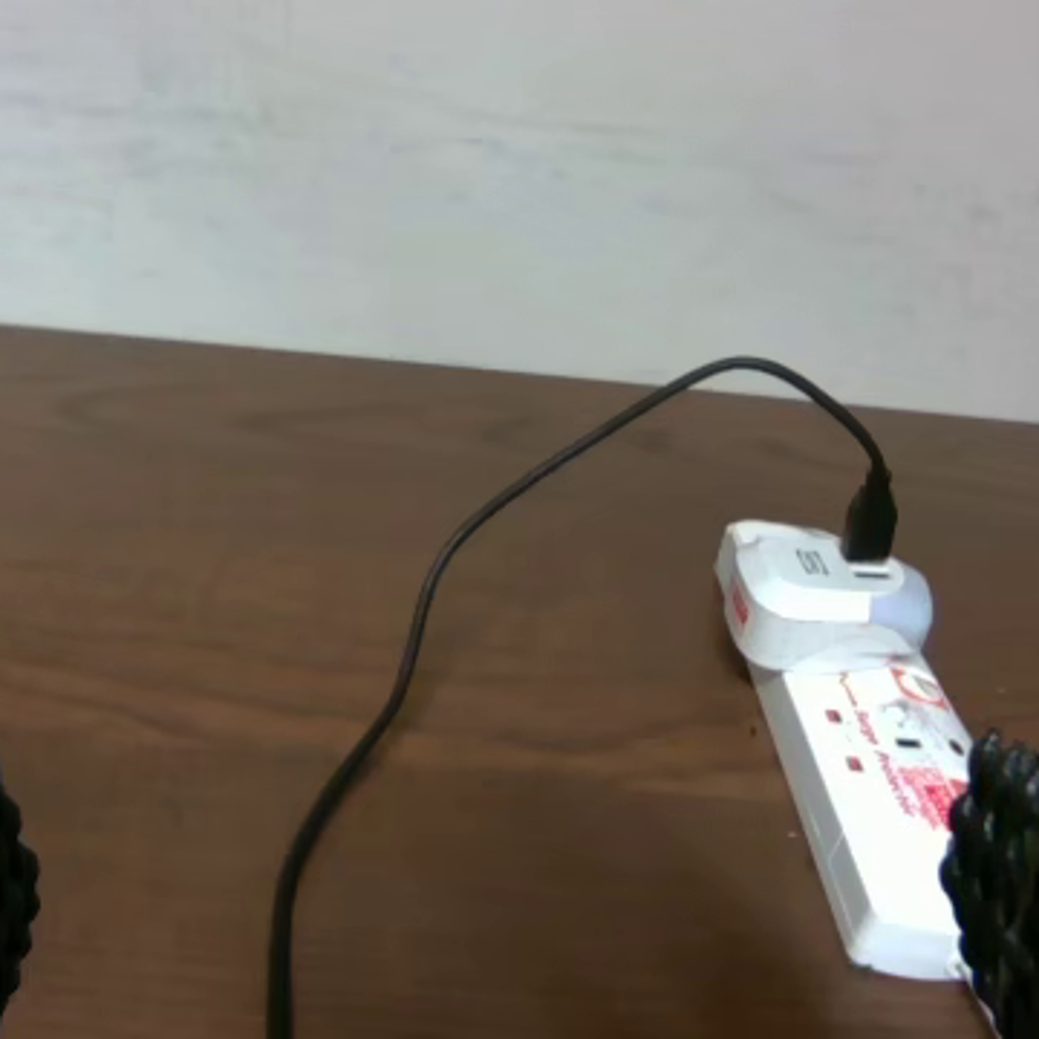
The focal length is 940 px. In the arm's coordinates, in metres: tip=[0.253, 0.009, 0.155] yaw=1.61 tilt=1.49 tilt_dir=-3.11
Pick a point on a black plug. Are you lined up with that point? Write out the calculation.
Black plug: at (870, 529)
Where the gripper would land if it went straight down: below the picture
Error right in the picture: about 0.149 m
Error up in the picture: about 0.232 m
Picture right, in the arm's axes = (cos(yaw), sin(yaw)) = (cos(1.61), sin(1.61)) = (-0.039, 0.999)
Picture up, in the arm's axes = (-sin(yaw), cos(yaw)) = (-0.999, -0.039)
Move = error right * picture right + error up * picture up = 0.149 * (-0.039, 0.999) + 0.232 * (-0.999, -0.039) = (-0.238, 0.140) m
New position = tip + move = (0.253, 0.009) + (-0.238, 0.140) = (0.015, 0.149) m
Length of the move = sqrt((-0.238)^2 + 0.140^2) = 0.276 m
Lined up (within 0.02 m)? 0.276 >= 0.02, so no
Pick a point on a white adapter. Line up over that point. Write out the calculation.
White adapter: at (823, 616)
Where the gripper would land if it went straight down: below the picture
Error right in the picture: about 0.130 m
Error up in the picture: about 0.207 m
Picture right, in the arm's axes = (cos(yaw), sin(yaw)) = (cos(1.61), sin(1.61)) = (-0.039, 0.999)
Picture up, in the arm's axes = (-sin(yaw), cos(yaw)) = (-0.999, -0.039)
Move = error right * picture right + error up * picture up = 0.130 * (-0.039, 0.999) + 0.207 * (-0.999, -0.039) = (-0.212, 0.122) m
New position = tip + move = (0.253, 0.009) + (-0.212, 0.122) = (0.041, 0.131) m
Length of the move = sqrt((-0.212)^2 + 0.122^2) = 0.245 m
Lined up before the move (within 0.02 m)? 0.245 >= 0.02, so no
